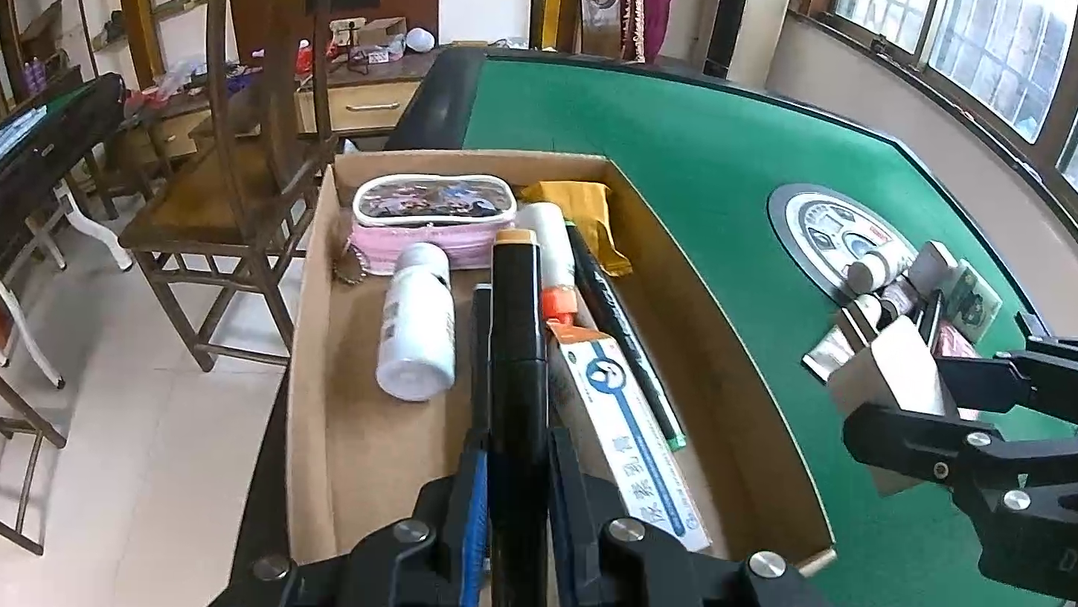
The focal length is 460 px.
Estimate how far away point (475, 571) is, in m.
0.07
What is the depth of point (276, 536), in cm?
16.8
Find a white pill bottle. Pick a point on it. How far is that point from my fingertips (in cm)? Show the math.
Where the fingertips would meet: pixel (518, 441), depth ≈ 13.1 cm
White pill bottle: pixel (414, 370), depth ≈ 19.0 cm
Forward = object depth - fingertip depth = 19.0 - 13.1 = 5.9 cm
Right of the fingertips ≈ -4.4 cm
Down from the fingertips ≈ -1.4 cm
Distance = sqrt(forward^2 + right^2 + down^2) = sqrt(5.9^2 + (-4.4)^2 + (-1.4)^2) = 7.5 cm
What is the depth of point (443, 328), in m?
0.20
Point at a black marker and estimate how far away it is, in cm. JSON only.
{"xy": [595, 289], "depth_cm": 23.9}
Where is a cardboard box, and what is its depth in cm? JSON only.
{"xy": [364, 450], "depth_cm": 18.9}
